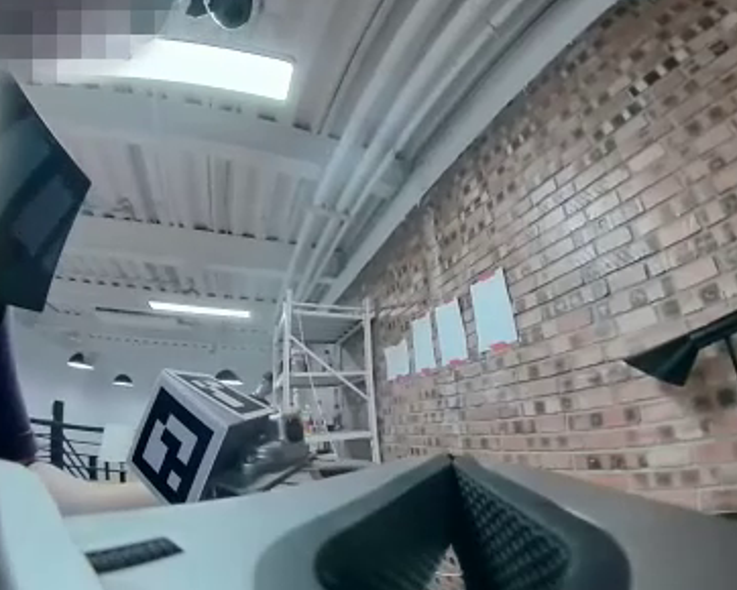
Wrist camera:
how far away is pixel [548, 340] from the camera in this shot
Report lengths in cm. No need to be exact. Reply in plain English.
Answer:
In camera coordinates, pixel [548, 340] has a depth of 85 cm.
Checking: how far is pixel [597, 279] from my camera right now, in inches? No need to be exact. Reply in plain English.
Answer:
The camera sees pixel [597, 279] at a depth of 28 in.
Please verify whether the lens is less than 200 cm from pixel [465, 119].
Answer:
Yes
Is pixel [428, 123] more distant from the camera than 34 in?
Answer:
Yes
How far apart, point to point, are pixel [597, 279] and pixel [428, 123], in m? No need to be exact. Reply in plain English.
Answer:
The distance from pixel [597, 279] to pixel [428, 123] is 1.56 m.
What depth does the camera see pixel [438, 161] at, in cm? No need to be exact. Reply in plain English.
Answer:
The camera is separated from pixel [438, 161] by 165 cm.
